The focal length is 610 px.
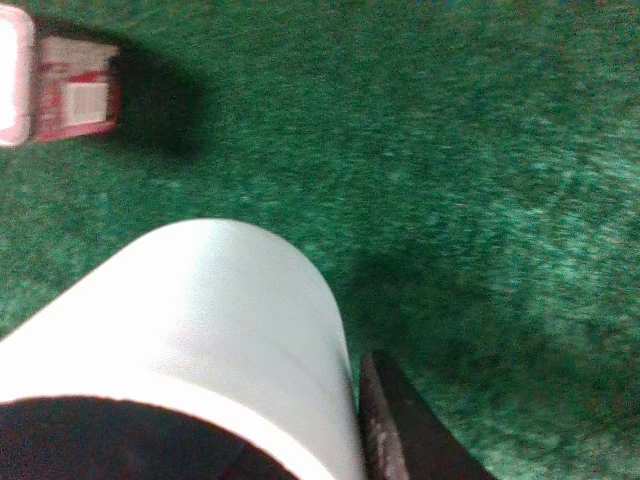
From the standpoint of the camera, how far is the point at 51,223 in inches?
10.67

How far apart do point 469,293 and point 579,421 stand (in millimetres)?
81

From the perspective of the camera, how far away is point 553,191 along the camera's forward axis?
0.259 metres

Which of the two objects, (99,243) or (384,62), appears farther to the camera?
(99,243)

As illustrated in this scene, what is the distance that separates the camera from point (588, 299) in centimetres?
27.0

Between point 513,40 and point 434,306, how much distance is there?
11.6 cm

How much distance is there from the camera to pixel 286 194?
26.4cm

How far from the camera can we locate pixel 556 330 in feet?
0.898

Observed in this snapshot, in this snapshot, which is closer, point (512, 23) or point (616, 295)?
point (512, 23)

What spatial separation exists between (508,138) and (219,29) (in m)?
0.127

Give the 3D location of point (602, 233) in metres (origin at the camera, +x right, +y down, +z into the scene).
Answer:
(0.120, -0.003, 0.262)

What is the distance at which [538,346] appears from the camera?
10.87 inches

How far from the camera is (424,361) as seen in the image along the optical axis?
0.280 metres

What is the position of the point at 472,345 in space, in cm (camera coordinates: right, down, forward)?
(6.8, 4.8, 27.7)

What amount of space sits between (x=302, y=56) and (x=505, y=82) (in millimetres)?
83

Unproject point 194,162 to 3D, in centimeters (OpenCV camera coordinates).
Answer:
(-5.5, -3.3, 26.2)

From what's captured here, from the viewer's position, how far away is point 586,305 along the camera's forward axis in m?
0.270

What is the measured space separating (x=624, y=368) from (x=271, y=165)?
0.182 metres

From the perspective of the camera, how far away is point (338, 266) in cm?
27.1

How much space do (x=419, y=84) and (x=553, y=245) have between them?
0.090 metres

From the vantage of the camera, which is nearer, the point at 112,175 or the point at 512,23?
the point at 512,23
